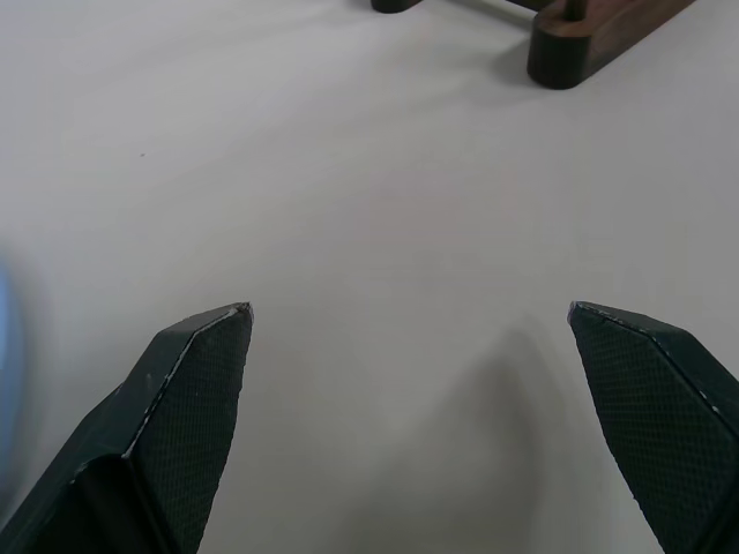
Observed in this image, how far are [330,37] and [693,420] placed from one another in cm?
19.7

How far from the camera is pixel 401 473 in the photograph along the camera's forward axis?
0.316 feet

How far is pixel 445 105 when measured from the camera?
16.5 centimetres

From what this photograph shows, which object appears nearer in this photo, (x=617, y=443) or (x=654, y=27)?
(x=617, y=443)

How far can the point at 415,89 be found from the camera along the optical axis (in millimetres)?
172

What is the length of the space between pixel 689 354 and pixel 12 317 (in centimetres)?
15.6

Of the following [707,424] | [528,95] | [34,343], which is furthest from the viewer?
[528,95]

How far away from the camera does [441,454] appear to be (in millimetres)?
99

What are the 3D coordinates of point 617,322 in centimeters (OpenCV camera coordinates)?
(4.5, 0.8, 8.3)

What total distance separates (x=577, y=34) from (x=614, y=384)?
132 millimetres

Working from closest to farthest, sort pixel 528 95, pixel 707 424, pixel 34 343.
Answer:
pixel 707 424 < pixel 34 343 < pixel 528 95

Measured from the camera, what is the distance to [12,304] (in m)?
0.126

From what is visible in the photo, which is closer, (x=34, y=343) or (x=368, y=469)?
(x=368, y=469)

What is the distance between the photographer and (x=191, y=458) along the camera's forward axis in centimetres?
6.8

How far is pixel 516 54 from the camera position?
178 mm

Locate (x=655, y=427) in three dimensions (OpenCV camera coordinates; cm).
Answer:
(4.5, 2.4, 7.1)

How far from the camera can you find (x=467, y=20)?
195mm

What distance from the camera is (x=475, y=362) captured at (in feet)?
0.359

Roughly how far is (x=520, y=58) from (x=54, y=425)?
195 millimetres

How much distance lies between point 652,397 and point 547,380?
3.2cm

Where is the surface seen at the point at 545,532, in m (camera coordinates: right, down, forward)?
(0.033, 0.048, 0.085)

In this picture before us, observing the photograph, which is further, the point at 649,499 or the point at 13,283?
the point at 13,283

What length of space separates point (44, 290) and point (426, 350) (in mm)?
114
